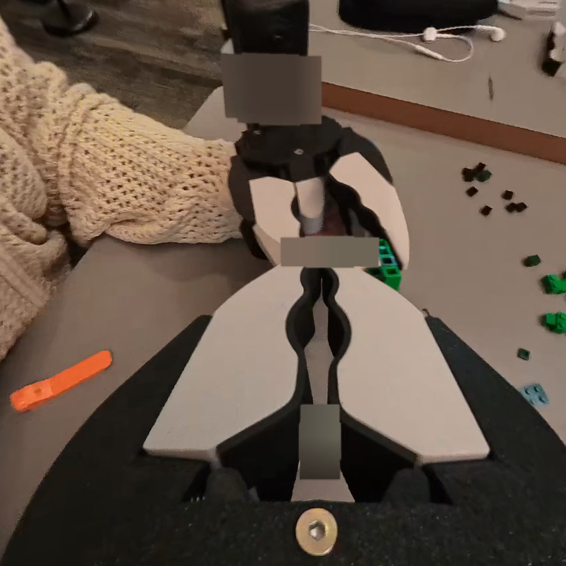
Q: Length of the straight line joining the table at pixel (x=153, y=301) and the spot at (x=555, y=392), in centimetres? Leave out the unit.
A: 35.0
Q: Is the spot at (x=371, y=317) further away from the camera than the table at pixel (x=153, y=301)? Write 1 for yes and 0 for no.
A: 0
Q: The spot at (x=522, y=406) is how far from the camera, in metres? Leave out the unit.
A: 0.066
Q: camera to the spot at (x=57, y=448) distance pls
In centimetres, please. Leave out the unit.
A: 29.0
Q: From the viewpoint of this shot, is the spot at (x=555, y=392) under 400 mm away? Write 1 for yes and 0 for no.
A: 1
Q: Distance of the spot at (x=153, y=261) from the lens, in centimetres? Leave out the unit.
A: 36.0
